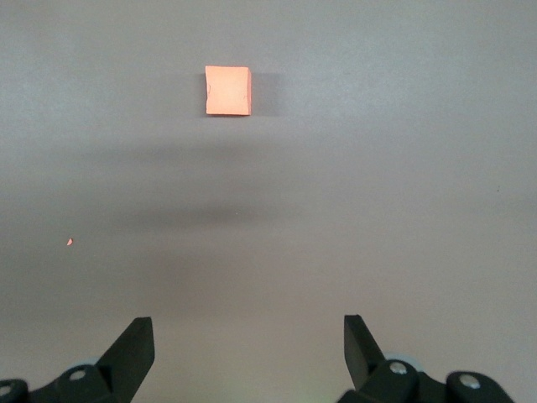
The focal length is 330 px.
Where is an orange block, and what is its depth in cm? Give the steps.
Position in the image: (227, 91)
Opposite edges: (228, 66), (228, 115)
Size in pixels = 115 - 66 = 49 px
Real size ≈ 6.6 cm
Distance from the camera = focal length · real size / size in pixels = 330 · 6.6 / 49 = 44.4 cm
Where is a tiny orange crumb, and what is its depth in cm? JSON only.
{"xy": [70, 242], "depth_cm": 56.6}
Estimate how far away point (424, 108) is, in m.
0.497
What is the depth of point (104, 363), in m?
0.114
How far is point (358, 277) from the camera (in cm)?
56.9
